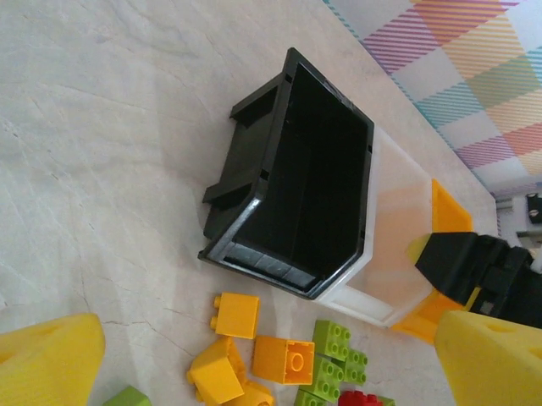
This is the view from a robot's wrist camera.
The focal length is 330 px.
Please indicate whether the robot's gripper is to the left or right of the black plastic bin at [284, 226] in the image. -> left
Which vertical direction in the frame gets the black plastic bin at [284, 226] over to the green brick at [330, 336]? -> down
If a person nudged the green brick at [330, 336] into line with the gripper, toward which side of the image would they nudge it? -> left
